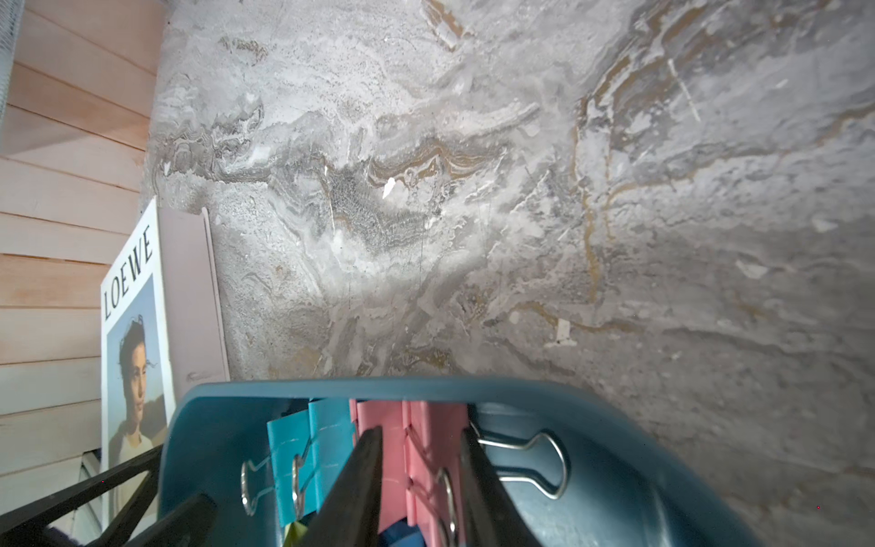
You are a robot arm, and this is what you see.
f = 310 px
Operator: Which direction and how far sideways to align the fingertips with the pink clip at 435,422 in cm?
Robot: 0.5 cm right.
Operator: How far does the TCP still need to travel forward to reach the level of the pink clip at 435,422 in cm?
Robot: ~2.2 cm.
